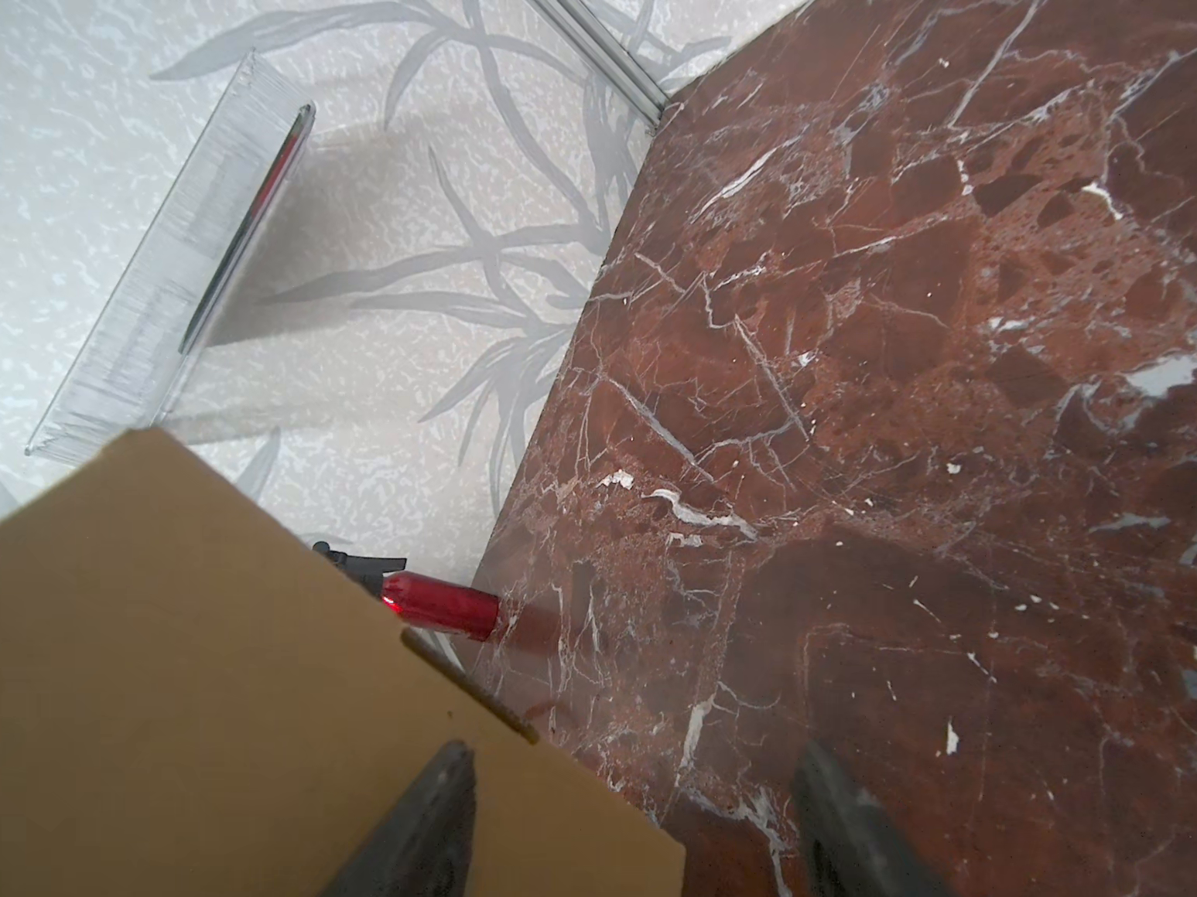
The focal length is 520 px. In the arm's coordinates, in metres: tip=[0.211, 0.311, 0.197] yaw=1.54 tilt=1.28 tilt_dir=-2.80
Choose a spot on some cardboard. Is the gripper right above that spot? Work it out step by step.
Cardboard: pixel (173, 710)
Going straight down, the gripper lands at: (1012, 821)
Gap right in the picture ≈ -0.026 m
Gap up in the picture ≈ 0.004 m
Picture right, in the arm's axes = (cos(yaw), sin(yaw)) = (cos(1.54), sin(1.54)) = (0.031, 1.000)
Picture up, in the arm's axes = (-sin(yaw), cos(yaw)) = (-1.000, 0.031)
Move = gap right · picture right + gap up · picture up = -0.026 · (0.031, 1.000) + 0.004 · (-1.000, 0.031) = (-0.005, -0.026) m
Target = tip + move = (0.211, 0.311) + (-0.005, -0.026) = (0.206, 0.285) m
Length of the move = √((-0.005)² + (-0.026)²) = 0.026 m
Lined up (within 0.02 m)? 0.026 ≥ 0.02, so no
